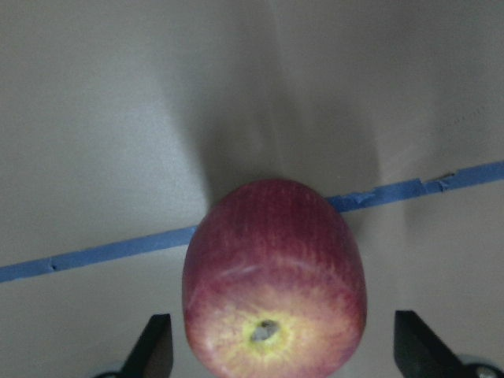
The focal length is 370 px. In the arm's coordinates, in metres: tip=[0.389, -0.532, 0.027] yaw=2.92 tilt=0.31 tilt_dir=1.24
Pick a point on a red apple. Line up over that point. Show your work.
Red apple: pixel (275, 299)
Going straight down, the gripper lands at: (278, 270)
Gap right in the picture ≈ -0.003 m
Gap up in the picture ≈ 0.037 m (measured parallel to the ground, though from here the point appears below the landing spot)
Picture right, in the arm's axes = (cos(yaw), sin(yaw)) = (cos(2.92), sin(2.92)) = (-0.976, 0.220)
Picture up, in the arm's axes = (-sin(yaw), cos(yaw)) = (-0.220, -0.976)
Move = gap right × picture right + gap up × picture up = -0.003 × (-0.976, 0.220) + 0.037 × (-0.220, -0.976) = (-0.005, -0.037) m
Goal = tip + move = (0.389, -0.532) + (-0.005, -0.037) = (0.384, -0.569) m
Distance to move = √((-0.005)² + (-0.037)²) = 0.037 m
Already lined up (within 0.02 m)? 0.037 ≥ 0.02, so no
